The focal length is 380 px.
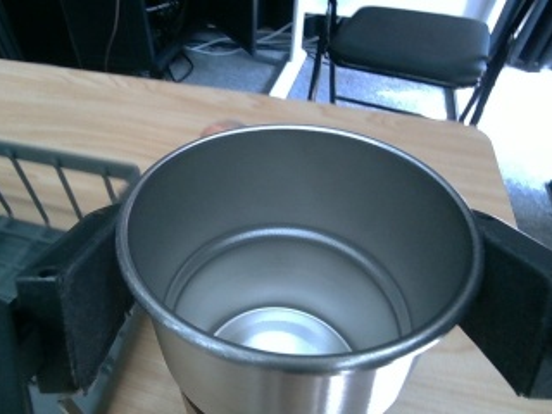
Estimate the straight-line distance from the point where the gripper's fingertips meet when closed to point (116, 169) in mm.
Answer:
98

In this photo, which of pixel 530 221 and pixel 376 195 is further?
pixel 530 221

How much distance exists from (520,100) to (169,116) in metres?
1.841

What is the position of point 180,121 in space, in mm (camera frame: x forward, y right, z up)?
(381, -99, 88)

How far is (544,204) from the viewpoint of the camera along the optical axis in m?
1.270

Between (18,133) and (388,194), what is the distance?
0.387 meters

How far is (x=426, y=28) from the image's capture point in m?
1.033

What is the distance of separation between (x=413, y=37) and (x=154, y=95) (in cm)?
81.8

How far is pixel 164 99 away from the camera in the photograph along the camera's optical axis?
411 mm

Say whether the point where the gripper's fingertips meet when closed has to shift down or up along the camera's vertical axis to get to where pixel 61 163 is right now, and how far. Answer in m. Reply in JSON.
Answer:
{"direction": "up", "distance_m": 0.028}

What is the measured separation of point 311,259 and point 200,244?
0.037 m

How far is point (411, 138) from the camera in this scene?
0.376 m

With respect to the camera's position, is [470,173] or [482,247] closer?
[482,247]

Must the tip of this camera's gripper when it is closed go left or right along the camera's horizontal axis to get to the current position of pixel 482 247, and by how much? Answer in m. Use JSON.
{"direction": "right", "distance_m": 0.040}

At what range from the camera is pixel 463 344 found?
0.747ft

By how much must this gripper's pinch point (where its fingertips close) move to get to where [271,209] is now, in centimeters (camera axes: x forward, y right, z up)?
(0.6, -0.1, 0.6)

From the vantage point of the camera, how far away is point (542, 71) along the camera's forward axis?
76.86 inches

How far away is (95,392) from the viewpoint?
174 mm

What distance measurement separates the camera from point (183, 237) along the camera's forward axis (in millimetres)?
103

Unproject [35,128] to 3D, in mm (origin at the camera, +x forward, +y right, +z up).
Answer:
(360, -244, 80)

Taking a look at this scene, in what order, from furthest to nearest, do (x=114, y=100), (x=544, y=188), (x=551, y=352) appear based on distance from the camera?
(x=544, y=188) > (x=114, y=100) > (x=551, y=352)

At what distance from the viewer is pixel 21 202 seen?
0.285 metres

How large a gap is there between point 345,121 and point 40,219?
295 mm

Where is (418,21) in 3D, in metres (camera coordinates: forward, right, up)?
(1.072, 0.393, 0.516)

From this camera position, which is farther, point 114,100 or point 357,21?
point 357,21

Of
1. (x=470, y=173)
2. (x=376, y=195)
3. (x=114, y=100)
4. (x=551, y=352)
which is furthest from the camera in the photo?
(x=114, y=100)

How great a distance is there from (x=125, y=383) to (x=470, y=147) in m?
0.353
